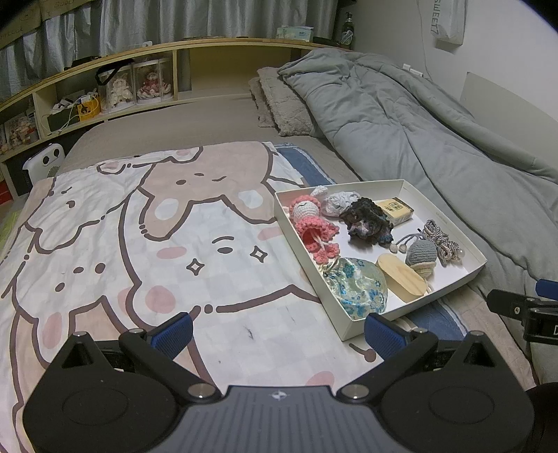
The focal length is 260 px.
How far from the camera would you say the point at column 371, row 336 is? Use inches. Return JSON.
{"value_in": 5.0}
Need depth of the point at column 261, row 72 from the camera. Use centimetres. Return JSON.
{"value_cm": 88.1}
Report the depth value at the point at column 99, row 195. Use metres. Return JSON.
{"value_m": 0.479}
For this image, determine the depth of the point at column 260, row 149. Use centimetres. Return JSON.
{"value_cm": 63.8}
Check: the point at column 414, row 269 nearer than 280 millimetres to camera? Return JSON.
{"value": false}
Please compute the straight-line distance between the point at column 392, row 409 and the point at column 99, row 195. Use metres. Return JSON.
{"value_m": 0.636}
